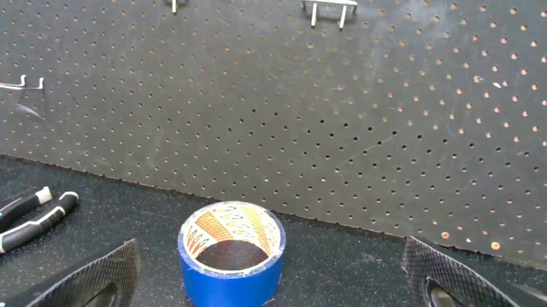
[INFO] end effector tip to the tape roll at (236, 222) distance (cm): 19
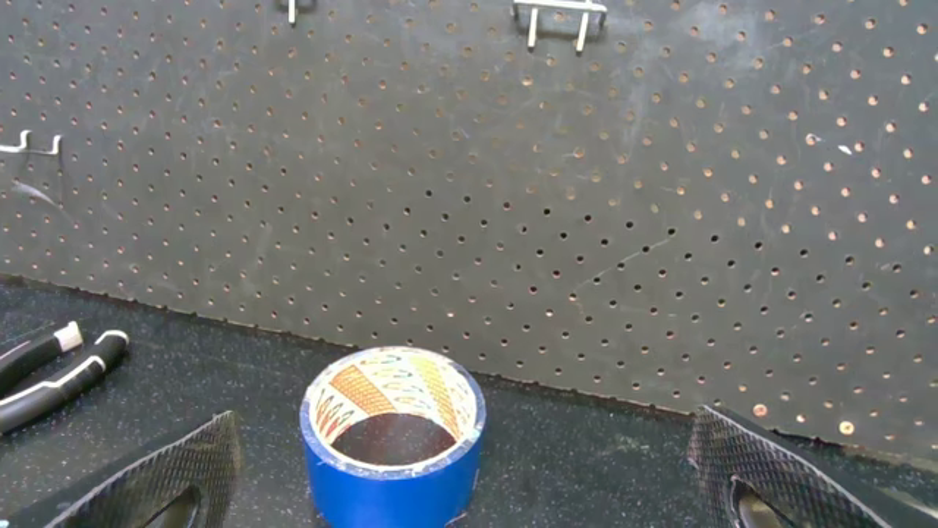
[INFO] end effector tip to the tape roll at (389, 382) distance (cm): 19
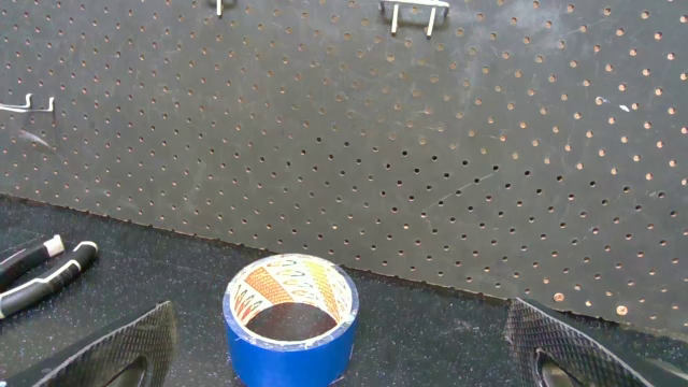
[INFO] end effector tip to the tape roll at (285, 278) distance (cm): 19
